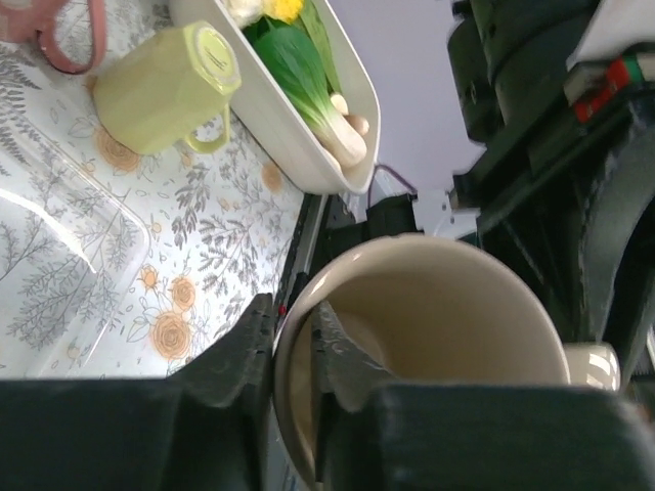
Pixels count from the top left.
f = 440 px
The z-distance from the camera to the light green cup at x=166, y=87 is 33 centimetres.
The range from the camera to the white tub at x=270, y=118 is 51 centimetres.
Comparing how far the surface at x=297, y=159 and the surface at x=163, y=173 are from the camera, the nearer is the surface at x=163, y=173.
